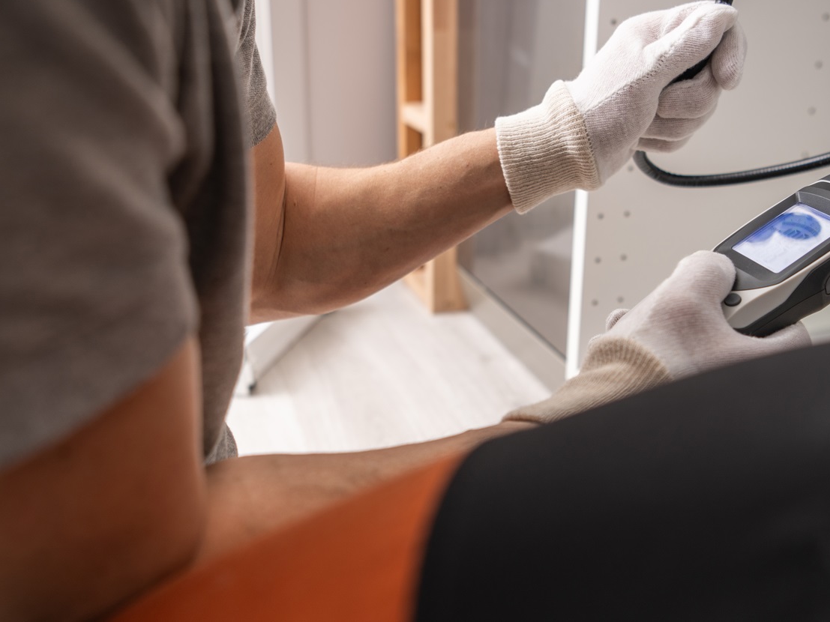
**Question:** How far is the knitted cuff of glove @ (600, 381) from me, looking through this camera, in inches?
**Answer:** 17.7 inches

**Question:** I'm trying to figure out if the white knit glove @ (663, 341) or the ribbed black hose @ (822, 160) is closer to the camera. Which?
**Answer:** the white knit glove

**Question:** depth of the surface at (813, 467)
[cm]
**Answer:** 31.1 centimetres

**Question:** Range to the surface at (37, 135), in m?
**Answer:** 0.272 metres

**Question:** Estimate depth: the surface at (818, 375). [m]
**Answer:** 0.332 metres

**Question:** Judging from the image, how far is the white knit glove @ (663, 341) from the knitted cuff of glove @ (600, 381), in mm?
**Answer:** 41 millimetres

